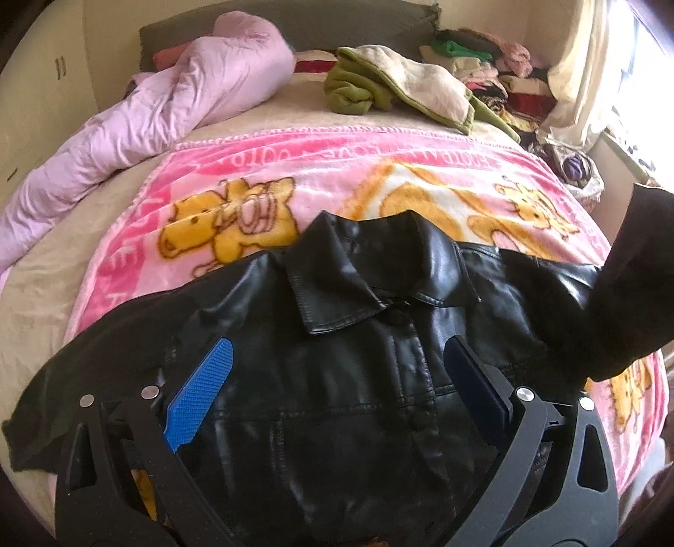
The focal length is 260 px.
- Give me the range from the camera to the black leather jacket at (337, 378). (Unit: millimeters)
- Estimated at 209 mm.
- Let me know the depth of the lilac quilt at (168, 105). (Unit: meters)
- Estimated at 0.475 m.
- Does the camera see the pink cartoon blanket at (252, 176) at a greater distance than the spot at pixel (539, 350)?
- Yes
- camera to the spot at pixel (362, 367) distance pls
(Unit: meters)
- 0.215 m.
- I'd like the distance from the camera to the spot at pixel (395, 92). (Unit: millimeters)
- About 632 mm.
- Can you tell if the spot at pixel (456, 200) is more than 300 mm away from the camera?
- Yes
